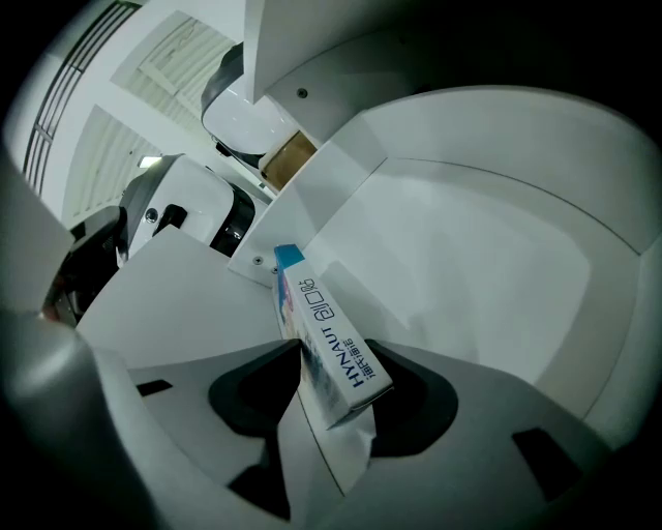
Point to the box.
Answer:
[320, 332]

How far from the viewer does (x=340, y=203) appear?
21.4 cm

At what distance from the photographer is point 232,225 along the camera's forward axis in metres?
0.510

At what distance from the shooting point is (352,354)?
0.233 ft

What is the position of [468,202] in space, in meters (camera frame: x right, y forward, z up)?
(0.116, 0.101, 0.055)

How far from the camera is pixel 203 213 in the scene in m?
0.444

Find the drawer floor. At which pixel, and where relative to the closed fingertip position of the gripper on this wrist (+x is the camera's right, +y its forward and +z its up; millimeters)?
[467,259], offset (103, -16, 59)

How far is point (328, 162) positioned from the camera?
0.582 ft

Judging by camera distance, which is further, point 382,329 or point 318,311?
point 382,329

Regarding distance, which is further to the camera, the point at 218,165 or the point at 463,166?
the point at 218,165

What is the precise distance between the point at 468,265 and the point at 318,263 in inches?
6.08

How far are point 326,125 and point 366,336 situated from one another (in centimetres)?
25.1

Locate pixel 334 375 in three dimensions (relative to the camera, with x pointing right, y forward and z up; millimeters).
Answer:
(2, 64, -50)

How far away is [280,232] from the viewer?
0.202 m

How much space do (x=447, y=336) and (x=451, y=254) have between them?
59 millimetres

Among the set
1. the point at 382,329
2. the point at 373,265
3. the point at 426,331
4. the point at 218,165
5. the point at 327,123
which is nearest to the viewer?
the point at 426,331

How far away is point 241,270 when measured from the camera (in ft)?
0.676

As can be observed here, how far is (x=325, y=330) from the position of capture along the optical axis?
81 millimetres

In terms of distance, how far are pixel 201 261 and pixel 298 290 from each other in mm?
163
